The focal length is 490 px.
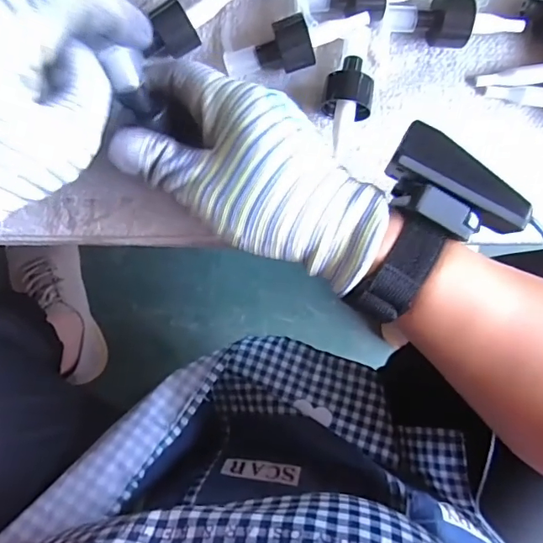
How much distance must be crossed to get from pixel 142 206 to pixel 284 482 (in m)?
0.217

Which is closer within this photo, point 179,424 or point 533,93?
point 533,93

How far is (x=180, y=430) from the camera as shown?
14.44 inches

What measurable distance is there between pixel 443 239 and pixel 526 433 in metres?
0.108

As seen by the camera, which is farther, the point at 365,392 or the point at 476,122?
the point at 365,392

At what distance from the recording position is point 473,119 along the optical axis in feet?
1.080

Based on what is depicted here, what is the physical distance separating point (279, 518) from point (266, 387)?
0.181 metres

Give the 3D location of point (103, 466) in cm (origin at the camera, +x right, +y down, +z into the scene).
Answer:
(-11.3, 13.2, 33.8)

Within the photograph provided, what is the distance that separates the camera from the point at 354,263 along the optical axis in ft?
0.760

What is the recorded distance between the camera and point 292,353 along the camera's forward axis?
0.412m

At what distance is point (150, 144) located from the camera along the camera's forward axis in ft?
0.819

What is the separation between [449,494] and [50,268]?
530 mm

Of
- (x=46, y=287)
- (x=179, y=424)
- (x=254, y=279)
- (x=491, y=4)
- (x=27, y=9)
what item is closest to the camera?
(x=27, y=9)

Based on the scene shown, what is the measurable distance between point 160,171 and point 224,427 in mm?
246

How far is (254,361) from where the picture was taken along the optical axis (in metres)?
0.412

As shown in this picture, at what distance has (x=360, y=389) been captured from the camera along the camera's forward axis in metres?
0.394

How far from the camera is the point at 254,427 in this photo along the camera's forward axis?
15.79 inches

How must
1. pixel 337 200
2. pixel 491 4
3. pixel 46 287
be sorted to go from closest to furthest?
pixel 337 200 < pixel 491 4 < pixel 46 287

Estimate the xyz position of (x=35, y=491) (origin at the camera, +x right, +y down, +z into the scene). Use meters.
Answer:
(-0.159, 0.147, 0.336)

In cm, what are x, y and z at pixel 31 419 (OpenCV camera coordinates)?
(-16.3, 10.1, 33.8)

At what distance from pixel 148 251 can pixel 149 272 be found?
0.101 ft

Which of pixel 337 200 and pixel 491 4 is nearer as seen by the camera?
pixel 337 200

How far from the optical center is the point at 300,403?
39.6cm
